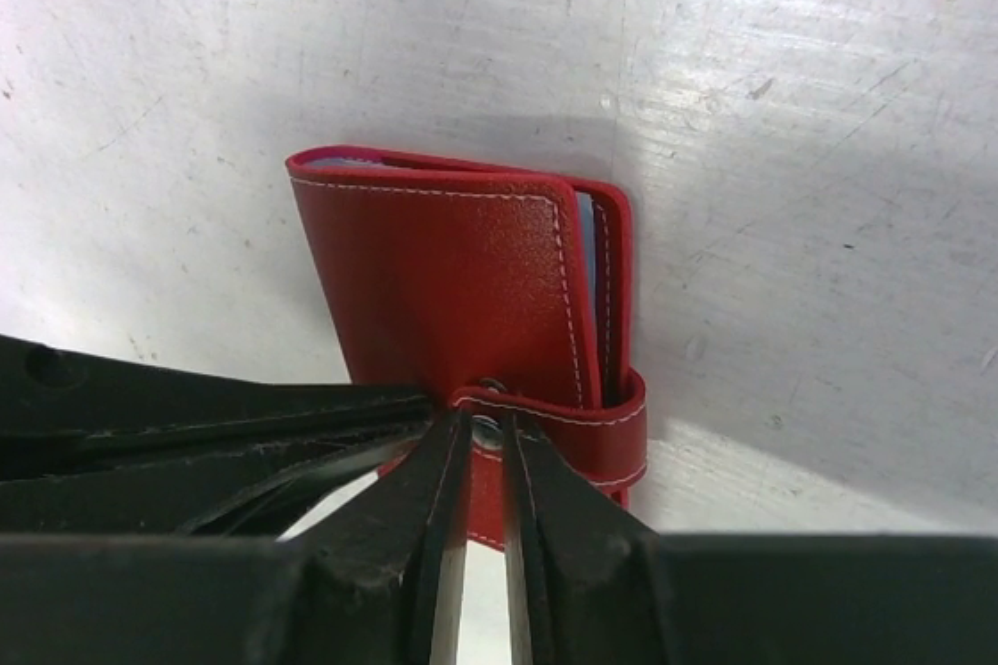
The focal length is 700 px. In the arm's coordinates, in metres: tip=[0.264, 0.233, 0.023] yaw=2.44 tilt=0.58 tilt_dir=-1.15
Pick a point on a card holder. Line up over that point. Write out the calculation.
Card holder: pixel (476, 282)
Where the gripper would land: (494, 412)
Error right in the image ≈ -0.006 m
Error up in the image ≈ 0.029 m
Image right, in the arm's axes = (cos(yaw), sin(yaw)) = (cos(2.44), sin(2.44)) = (-0.764, 0.645)
Image up, in the arm's axes = (-sin(yaw), cos(yaw)) = (-0.645, -0.764)
Move = error right × image right + error up × image up = -0.006 × (-0.764, 0.645) + 0.029 × (-0.645, -0.764) = (-0.014, -0.026) m
New position = tip + move = (0.264, 0.233) + (-0.014, -0.026) = (0.250, 0.207) m
Length of the move = √((-0.014)² + (-0.026)²) = 0.030 m
Already lined up (within 0.02 m)? 0.030 ≥ 0.02, so no
